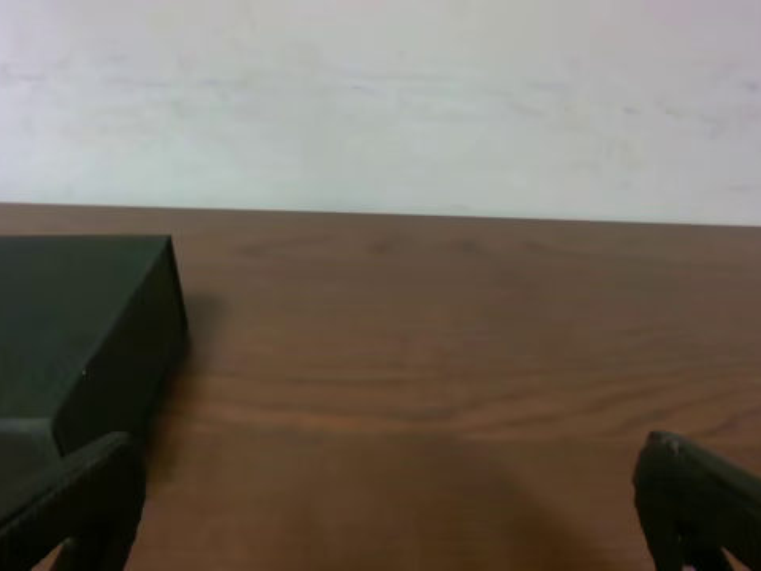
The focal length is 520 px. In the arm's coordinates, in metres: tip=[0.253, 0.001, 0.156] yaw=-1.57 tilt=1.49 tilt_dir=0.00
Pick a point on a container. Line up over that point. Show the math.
Container: pixel (15, 324)
Spot straight below the gripper: below the picture
Offset right in the picture ≈ -0.197 m
Offset up in the picture ≈ 0.161 m
Picture right, in the arm's axes = (cos(yaw), sin(yaw)) = (cos(-1.57), sin(-1.57)) = (0.001, -1.000)
Picture up, in the arm's axes = (-sin(yaw), cos(yaw)) = (1.000, 0.001)
Move = offset right × picture right + offset up × picture up = -0.197 × (0.001, -1.000) + 0.161 × (1.000, 0.001) = (0.161, 0.197) m
New position = tip + move = (0.253, 0.001) + (0.161, 0.197) = (0.414, 0.198) m
Distance to move = √(0.161² + 0.197²) = 0.254 m
Lined up already (within 0.02 m)? 0.254 ≥ 0.02, so no
